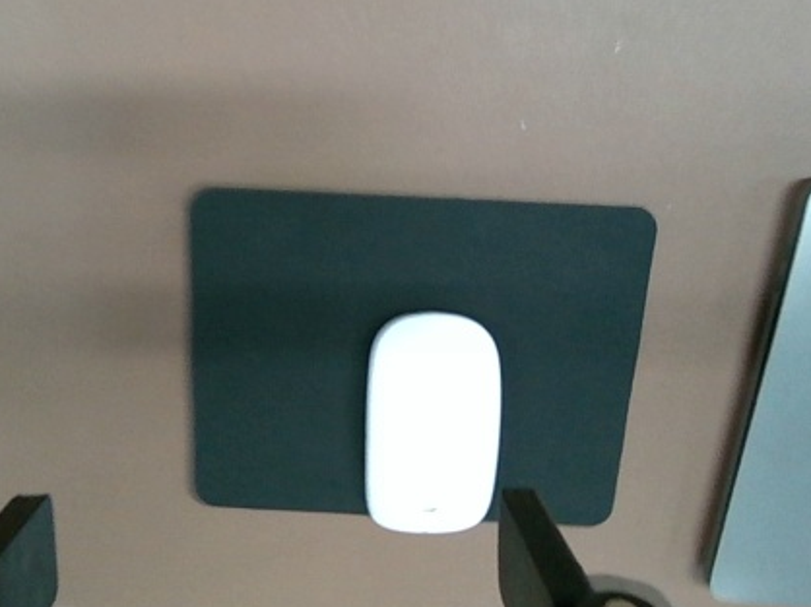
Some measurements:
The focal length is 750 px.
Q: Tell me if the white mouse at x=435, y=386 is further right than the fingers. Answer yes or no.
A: yes
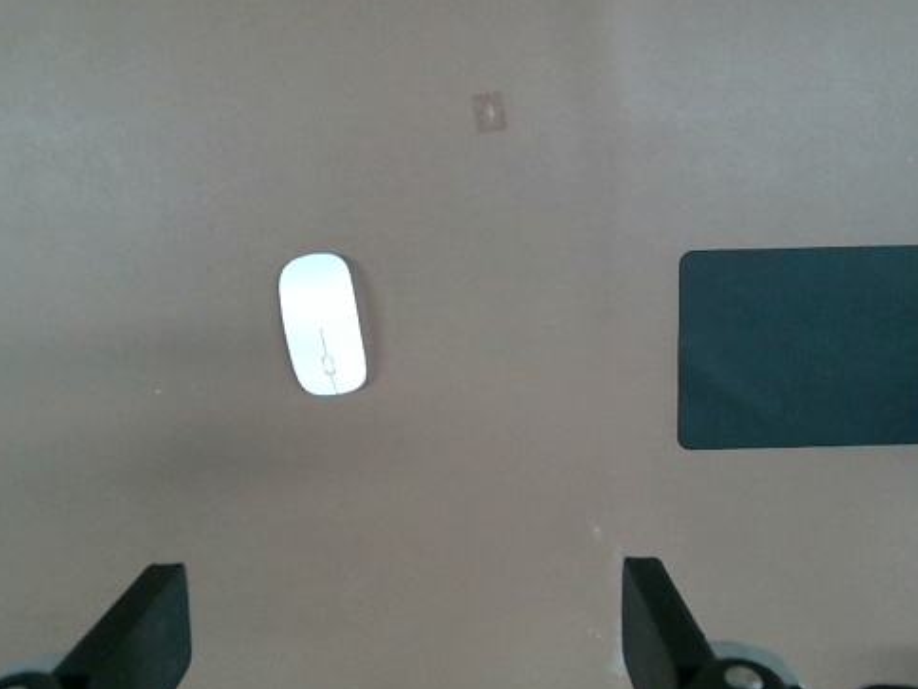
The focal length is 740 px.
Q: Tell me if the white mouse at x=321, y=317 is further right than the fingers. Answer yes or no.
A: no
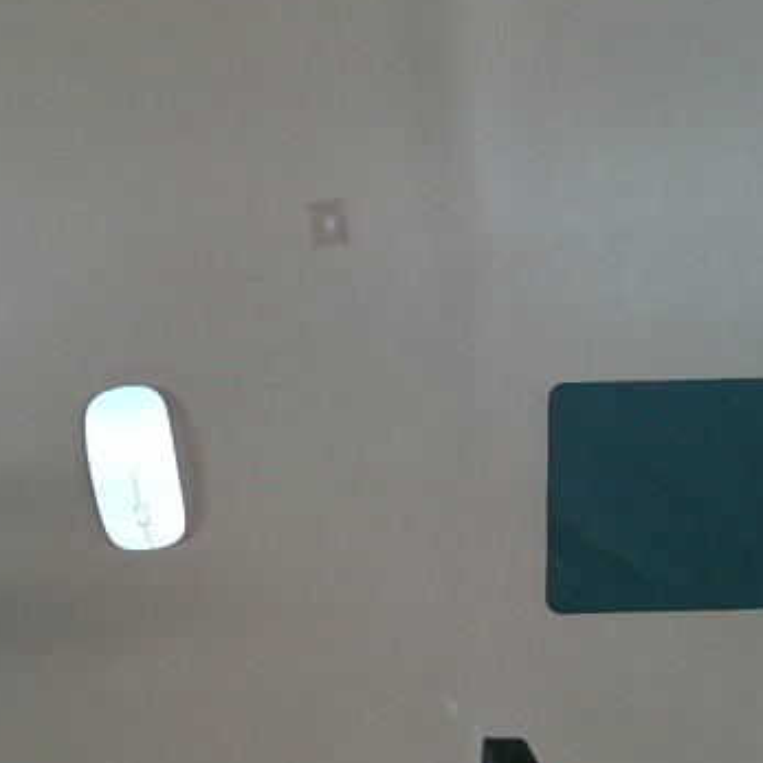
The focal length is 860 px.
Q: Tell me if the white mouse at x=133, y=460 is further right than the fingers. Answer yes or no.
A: no
